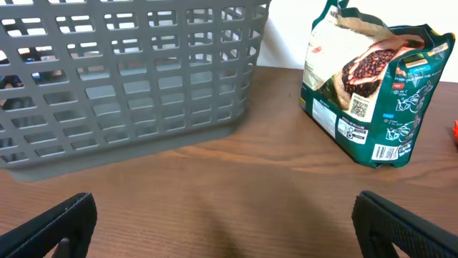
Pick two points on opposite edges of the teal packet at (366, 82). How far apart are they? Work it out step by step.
Physical size ~ 16.7 cm
Opposite edges: (344, 149), (386, 26)
Size in the image = sqrt((386 - 344)**2 + (149 - 26)**2) = 130 px
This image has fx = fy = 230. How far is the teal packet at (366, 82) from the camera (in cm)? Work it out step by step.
Depth = focal length * physical size / size in the image = 230 * 16.7 / 130 = 29.5 cm
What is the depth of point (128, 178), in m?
0.309
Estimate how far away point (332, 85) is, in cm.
33.2
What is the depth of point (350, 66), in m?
0.305
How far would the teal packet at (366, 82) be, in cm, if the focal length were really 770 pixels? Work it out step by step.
Depth = focal length * physical size / size in the image = 770 * 16.7 / 130 = 98.9 cm
